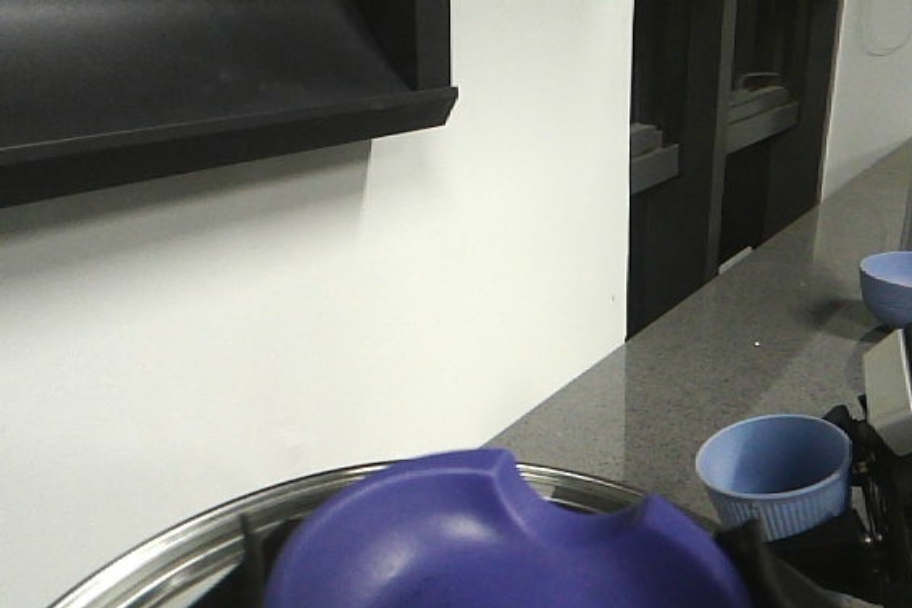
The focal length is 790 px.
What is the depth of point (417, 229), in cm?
59.6
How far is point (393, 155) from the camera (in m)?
0.56
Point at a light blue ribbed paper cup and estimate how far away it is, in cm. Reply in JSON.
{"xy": [777, 468], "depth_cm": 48.9}
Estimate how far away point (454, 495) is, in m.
0.11
